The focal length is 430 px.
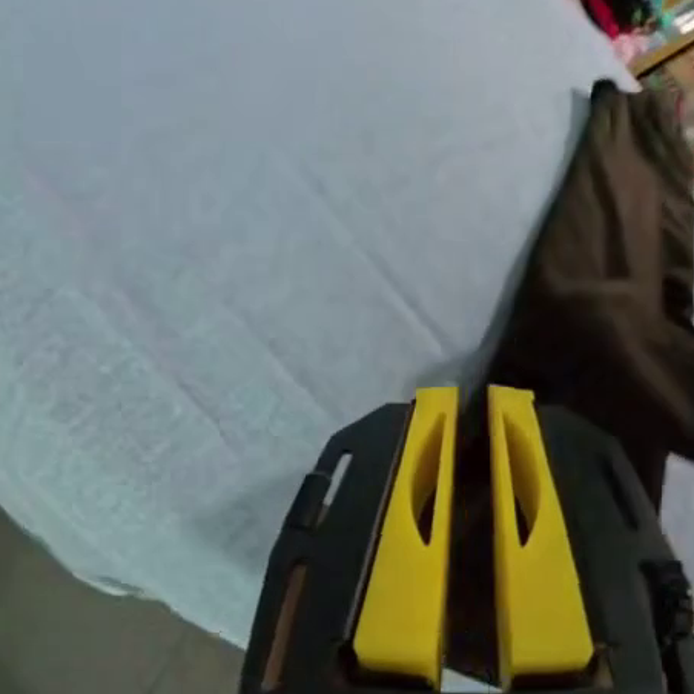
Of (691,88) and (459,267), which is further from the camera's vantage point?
(691,88)

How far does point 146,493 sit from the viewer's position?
151 millimetres

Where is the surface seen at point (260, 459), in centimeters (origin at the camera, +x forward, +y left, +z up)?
(17.4, 3.7, -4.5)

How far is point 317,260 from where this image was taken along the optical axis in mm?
220

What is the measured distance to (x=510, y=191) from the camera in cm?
33.2

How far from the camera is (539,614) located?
5.6 centimetres

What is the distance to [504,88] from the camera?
395mm

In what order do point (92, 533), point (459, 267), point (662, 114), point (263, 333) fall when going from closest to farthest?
point (92, 533) → point (263, 333) → point (459, 267) → point (662, 114)

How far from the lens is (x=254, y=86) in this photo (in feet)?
0.776

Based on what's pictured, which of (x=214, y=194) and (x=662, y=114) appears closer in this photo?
(x=214, y=194)

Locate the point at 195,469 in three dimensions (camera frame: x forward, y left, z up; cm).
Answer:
(16.2, 6.0, -4.5)

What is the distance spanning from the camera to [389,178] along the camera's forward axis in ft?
0.869

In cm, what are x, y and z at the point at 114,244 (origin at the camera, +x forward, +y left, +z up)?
(17.5, 10.1, 4.4)

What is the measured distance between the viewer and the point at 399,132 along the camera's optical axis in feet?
0.937

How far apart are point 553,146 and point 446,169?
20.4 centimetres

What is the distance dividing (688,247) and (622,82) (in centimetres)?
48.6

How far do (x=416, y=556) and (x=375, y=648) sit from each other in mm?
19

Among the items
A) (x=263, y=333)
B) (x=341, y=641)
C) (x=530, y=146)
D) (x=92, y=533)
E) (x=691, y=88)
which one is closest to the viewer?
(x=341, y=641)

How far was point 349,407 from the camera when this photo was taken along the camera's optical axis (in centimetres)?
20.1

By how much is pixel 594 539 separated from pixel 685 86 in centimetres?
322.0

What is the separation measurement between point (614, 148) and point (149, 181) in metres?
0.569

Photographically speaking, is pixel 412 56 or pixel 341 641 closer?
pixel 341 641

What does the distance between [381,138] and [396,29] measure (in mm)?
155
